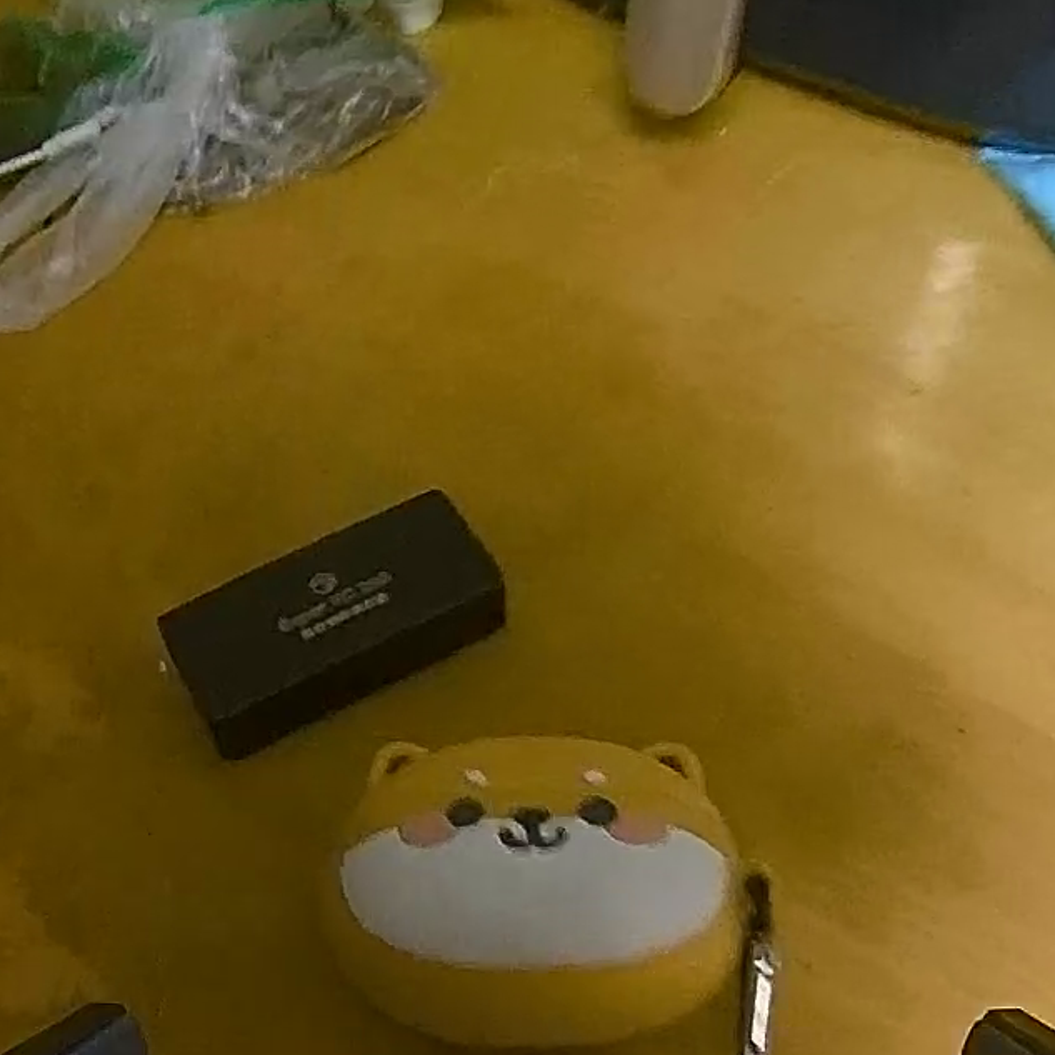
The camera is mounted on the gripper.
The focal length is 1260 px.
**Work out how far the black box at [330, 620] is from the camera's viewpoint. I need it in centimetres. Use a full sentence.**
The distance from the camera to the black box at [330, 620] is 25.1 centimetres.

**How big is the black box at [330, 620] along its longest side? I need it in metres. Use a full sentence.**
Measured along its longest side, the black box at [330, 620] is about 0.069 metres.

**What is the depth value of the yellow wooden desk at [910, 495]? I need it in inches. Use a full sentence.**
The estimated depth of the yellow wooden desk at [910, 495] from the camera is 11.5 inches.

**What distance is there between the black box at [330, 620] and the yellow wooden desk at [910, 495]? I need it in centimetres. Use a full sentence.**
A straight line from the black box at [330, 620] to the yellow wooden desk at [910, 495] would be 14.2 centimetres long.

